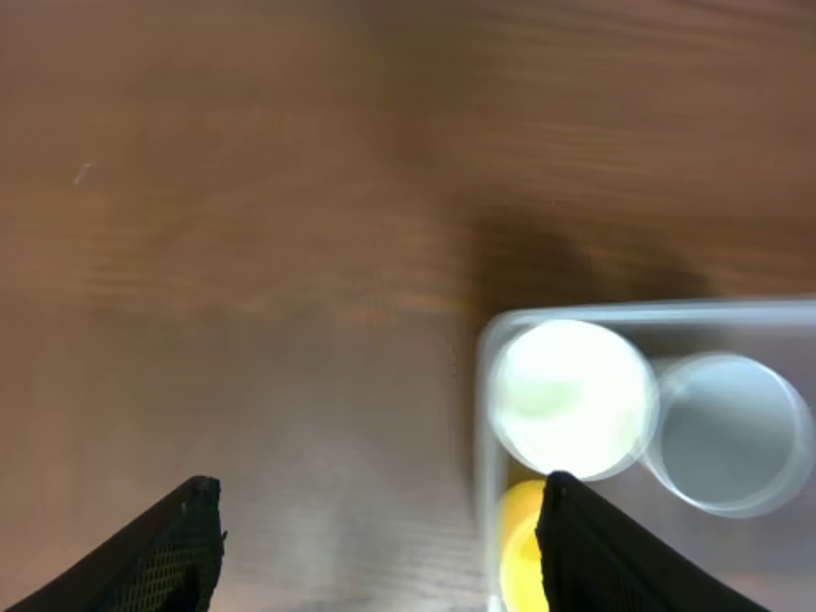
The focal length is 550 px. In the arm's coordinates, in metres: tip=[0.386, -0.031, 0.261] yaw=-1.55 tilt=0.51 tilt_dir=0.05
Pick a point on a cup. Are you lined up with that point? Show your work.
Cup: at (731, 451)
Where the gripper would land: (372, 380)
Gap right in the picture ≈ 0.190 m
Gap up in the picture ≈ -0.030 m
Picture right, in the arm's axes = (cos(yaw), sin(yaw)) = (cos(-1.55), sin(-1.55)) = (0.021, -1.000)
Picture up, in the arm's axes = (-sin(yaw), cos(yaw)) = (1.000, 0.021)
Move = gap right * picture right + gap up * picture up = 0.190 * (0.021, -1.000) + (-0.030) * (1.000, 0.021) = (-0.026, -0.191) m
Target = tip + move = (0.386, -0.031) + (-0.026, -0.191) = (0.360, -0.222) m
Distance to move = sqrt((-0.026)^2 + (-0.191)^2) = 0.193 m
Lined up (within 0.02 m)? 0.193 >= 0.02, so no
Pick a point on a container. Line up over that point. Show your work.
Container: at (811, 558)
Where the gripper would land: (372, 380)
Gap right in the picture ≈ 0.285 m
Gap up in the picture ≈ -0.111 m
Picture right, in the arm's axes = (cos(yaw), sin(yaw)) = (cos(-1.55), sin(-1.55)) = (0.021, -1.000)
Picture up, in the arm's axes = (-sin(yaw), cos(yaw)) = (1.000, 0.021)
Move = gap right * picture right + gap up * picture up = 0.285 * (0.021, -1.000) + (-0.111) * (1.000, 0.021) = (-0.105, -0.287) m
Target = tip + move = (0.386, -0.031) + (-0.105, -0.287) = (0.281, -0.318) m
Distance to move = sqrt((-0.105)^2 + (-0.287)^2) = 0.306 m
Lined up already (within 0.02 m)? 0.306 >= 0.02, so no
